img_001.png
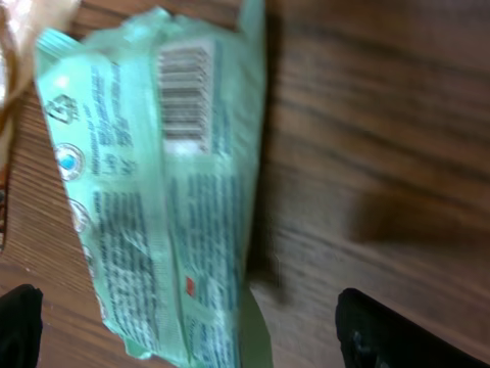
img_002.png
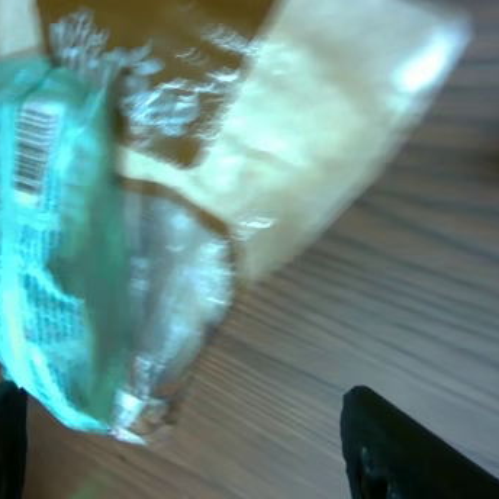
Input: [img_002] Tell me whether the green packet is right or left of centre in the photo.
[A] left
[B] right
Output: A
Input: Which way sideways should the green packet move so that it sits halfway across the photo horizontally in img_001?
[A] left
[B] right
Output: B
